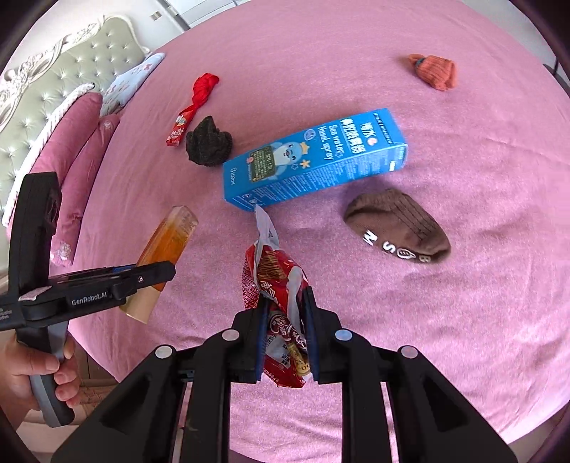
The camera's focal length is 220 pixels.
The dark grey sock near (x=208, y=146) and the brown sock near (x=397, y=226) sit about 23.2 centimeters from each other.
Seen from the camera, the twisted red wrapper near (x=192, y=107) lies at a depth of 36.2 centimeters.
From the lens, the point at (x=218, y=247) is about 24.1 centimeters away.
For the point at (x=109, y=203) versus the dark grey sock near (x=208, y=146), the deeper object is the point at (x=109, y=203).
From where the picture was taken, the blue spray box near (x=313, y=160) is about 17.5 centimeters away.
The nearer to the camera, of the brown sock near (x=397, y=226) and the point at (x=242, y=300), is the brown sock near (x=397, y=226).
